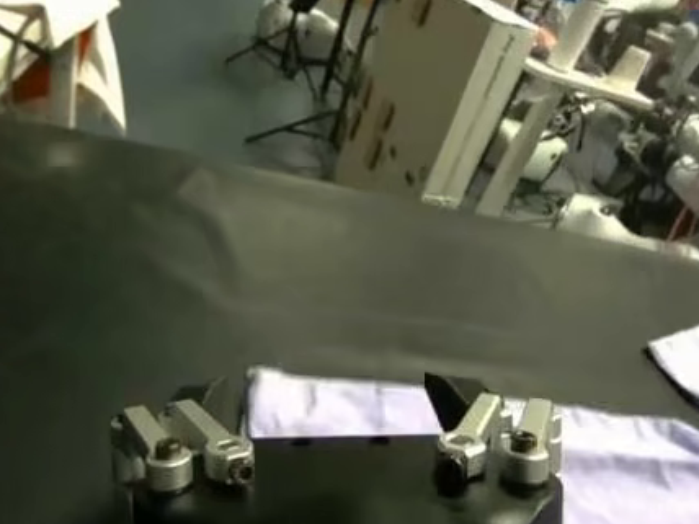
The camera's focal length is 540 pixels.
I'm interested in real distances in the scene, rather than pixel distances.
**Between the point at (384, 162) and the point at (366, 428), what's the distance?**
Roughly 1.36 metres.

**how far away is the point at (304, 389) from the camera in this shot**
That's 0.29 metres.

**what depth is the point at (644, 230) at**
2.14 metres.

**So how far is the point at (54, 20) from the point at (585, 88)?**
Around 1.14 metres.

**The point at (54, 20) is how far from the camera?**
I'd estimate 0.63 metres.

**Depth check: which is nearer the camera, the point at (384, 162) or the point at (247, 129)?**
It's the point at (384, 162).

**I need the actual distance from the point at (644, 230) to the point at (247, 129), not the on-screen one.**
Estimated: 1.69 metres.

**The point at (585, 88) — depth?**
The depth is 1.30 metres.

